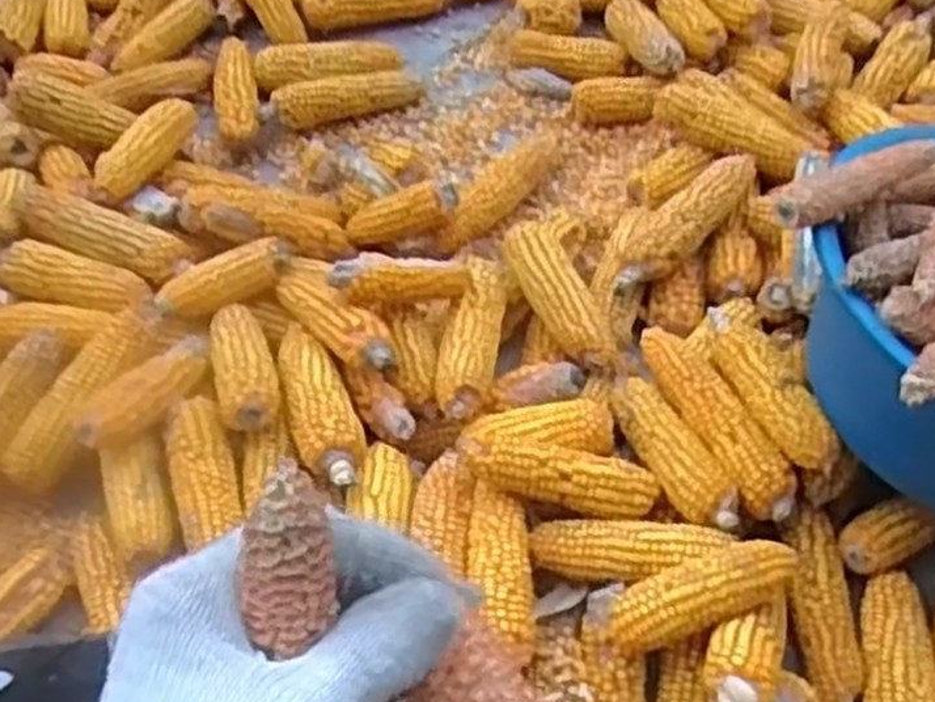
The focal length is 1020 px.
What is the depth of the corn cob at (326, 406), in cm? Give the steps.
Edges: (289, 325), (350, 486)
Real span ≈ 13.7 cm
Span in pixels = sqrt((350 - 289)^2 + (486 - 325)^2) = 172 px
Distance from the camera = focal length * real span / span in pixels = 1020 * 13.7 / 172 = 81.2 cm
